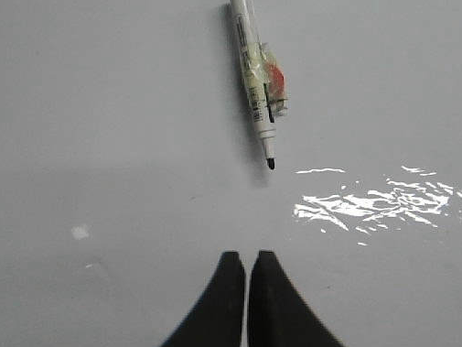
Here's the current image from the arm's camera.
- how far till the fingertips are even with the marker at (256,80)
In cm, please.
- Around 20.6 cm.
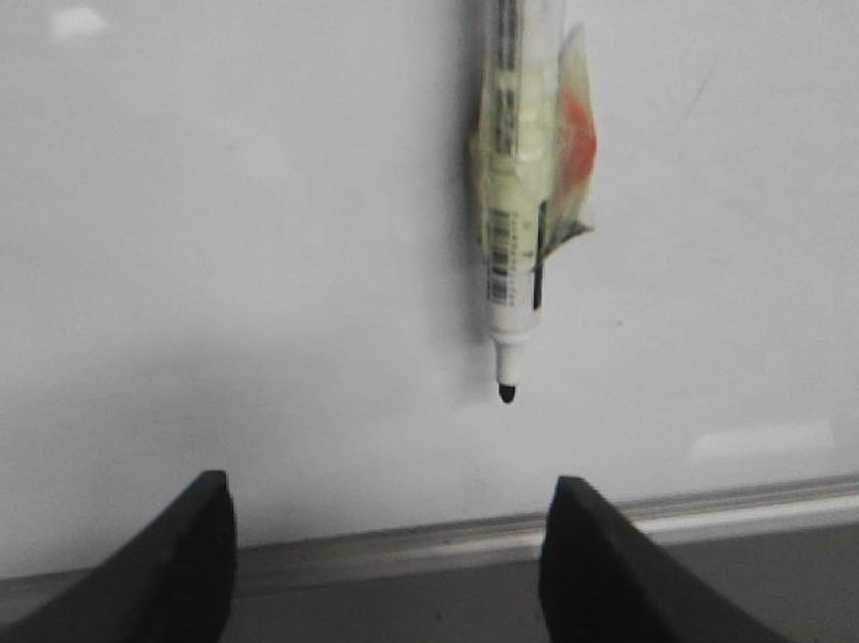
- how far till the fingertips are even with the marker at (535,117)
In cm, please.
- Around 5.7 cm.
